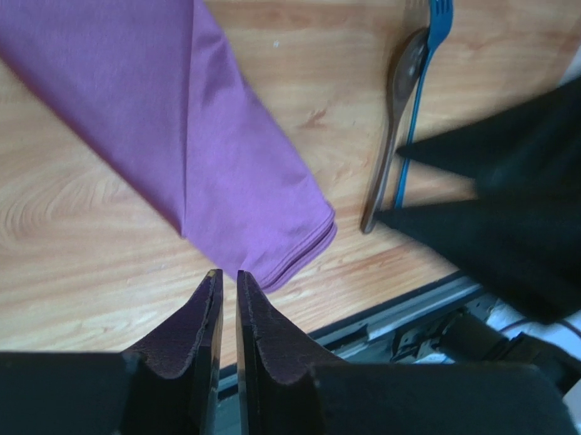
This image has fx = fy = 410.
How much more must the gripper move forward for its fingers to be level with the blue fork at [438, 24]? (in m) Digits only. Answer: 0.195
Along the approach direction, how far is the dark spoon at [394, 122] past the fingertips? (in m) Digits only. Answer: 0.177
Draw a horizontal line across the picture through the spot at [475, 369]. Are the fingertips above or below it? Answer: above
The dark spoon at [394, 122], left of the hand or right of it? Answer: right
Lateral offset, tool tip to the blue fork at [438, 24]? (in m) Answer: right: 0.136
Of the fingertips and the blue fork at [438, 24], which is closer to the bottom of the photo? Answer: the fingertips
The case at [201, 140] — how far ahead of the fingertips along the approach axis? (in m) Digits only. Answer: 0.097
